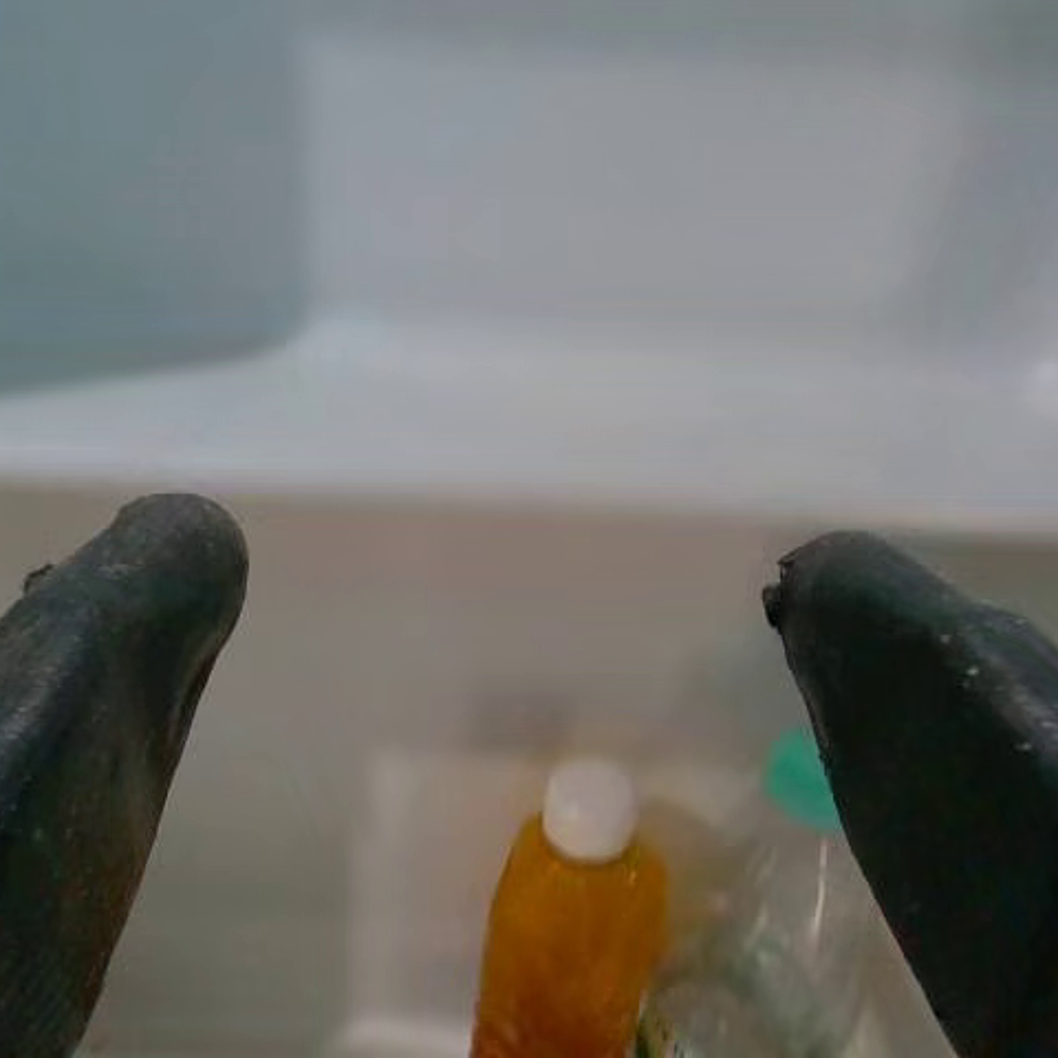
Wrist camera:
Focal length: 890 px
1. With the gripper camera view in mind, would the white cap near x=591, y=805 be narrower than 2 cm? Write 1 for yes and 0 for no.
0
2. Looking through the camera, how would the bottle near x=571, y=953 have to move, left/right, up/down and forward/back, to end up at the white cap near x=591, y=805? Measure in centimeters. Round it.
right by 1 cm, up by 5 cm and forward by 1 cm
